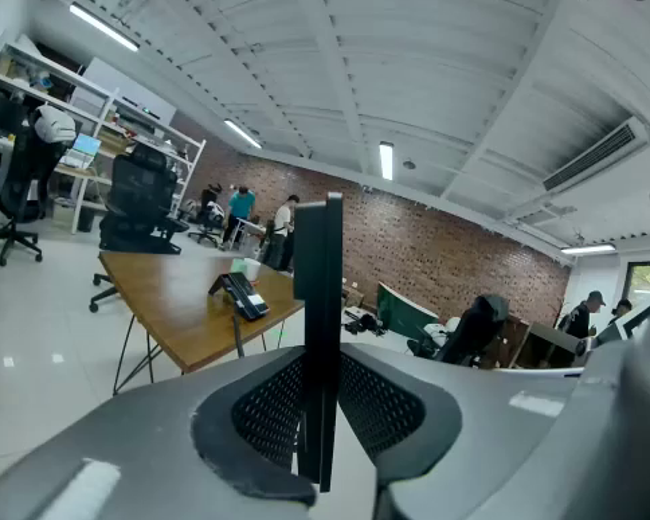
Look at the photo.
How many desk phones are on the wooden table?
Just one.
From this vantage point, how far off is the handset at [239, 293], in m?
roughly 0.62m
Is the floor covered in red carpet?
No, the floor is white and shiny.
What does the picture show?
A wide-angle view of an office or workshop with a brick wall, a wooden table, black office chairs, white shelves and a few people in the background, with grey and black gripper parts up close.
